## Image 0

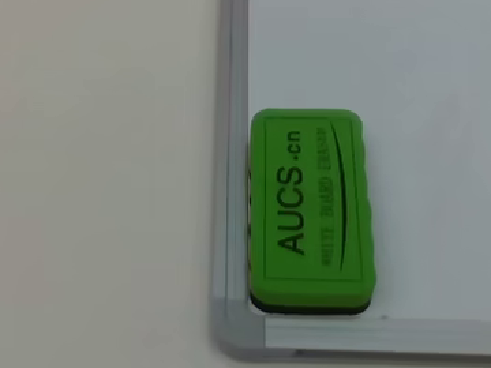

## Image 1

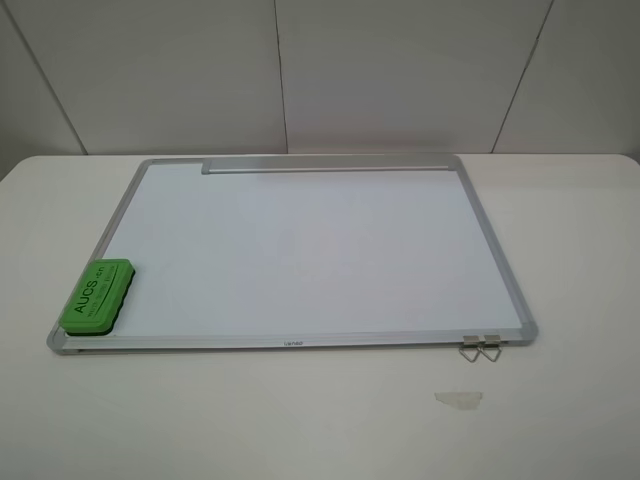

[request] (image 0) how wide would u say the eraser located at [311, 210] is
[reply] 57 millimetres.
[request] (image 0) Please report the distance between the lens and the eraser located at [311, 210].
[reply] 397 millimetres.
